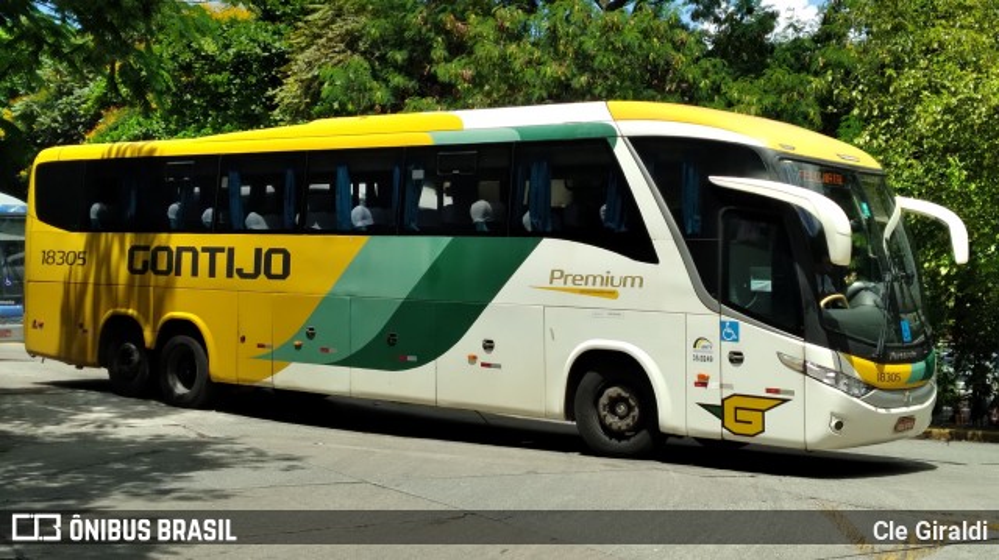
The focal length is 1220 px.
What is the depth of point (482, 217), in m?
12.59
